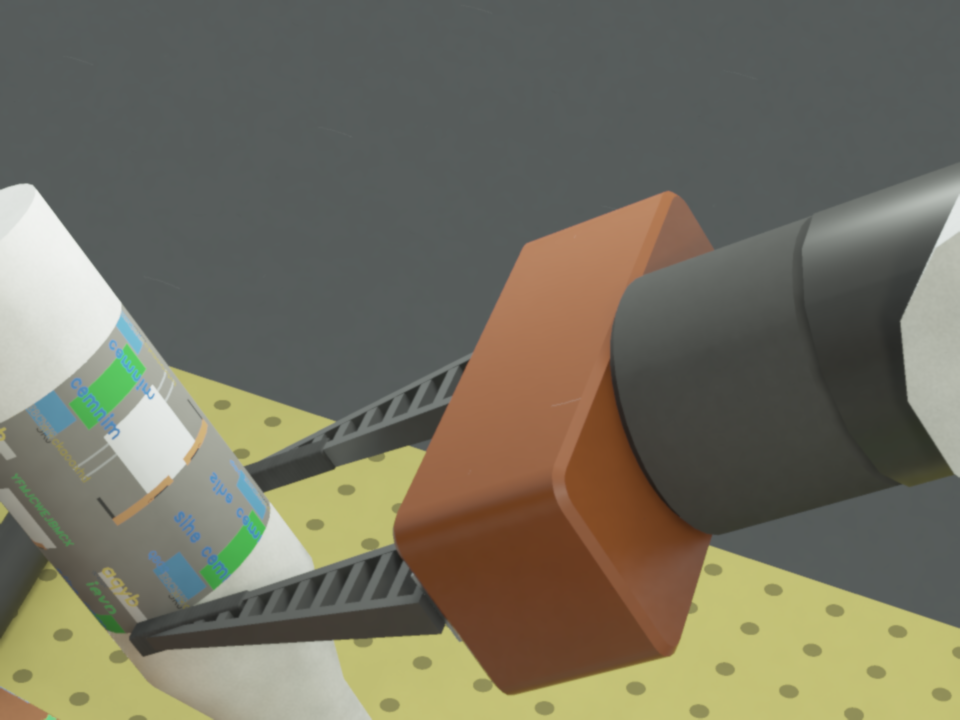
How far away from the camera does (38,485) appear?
23.83 inches

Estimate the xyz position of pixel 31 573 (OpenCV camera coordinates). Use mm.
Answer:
(-182, 87, 908)

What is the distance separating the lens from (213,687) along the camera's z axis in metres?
0.638

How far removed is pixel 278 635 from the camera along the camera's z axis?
58.6cm

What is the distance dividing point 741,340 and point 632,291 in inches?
1.62

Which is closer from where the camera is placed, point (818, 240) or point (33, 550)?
point (818, 240)

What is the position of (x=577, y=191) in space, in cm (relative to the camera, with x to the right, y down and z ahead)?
(10.5, -18.2, 240.9)

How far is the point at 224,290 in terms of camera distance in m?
2.238

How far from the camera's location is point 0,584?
2.922ft

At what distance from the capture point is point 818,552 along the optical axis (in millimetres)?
1928

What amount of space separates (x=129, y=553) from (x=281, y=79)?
2.025 metres

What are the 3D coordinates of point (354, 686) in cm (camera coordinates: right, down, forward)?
(-5.0, 12.9, 88.5)

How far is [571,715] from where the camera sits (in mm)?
875

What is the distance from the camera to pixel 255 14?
273.3 cm

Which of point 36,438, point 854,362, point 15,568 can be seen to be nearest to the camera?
point 854,362

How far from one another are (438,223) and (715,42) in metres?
0.536

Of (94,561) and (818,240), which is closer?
(818,240)

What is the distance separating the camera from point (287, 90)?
2579mm

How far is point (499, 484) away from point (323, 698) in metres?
0.165

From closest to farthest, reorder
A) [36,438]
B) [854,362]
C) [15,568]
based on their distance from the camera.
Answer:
[854,362] < [36,438] < [15,568]

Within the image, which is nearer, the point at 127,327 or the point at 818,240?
the point at 818,240

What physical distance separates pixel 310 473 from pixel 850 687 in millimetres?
320

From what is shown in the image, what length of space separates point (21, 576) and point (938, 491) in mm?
1250
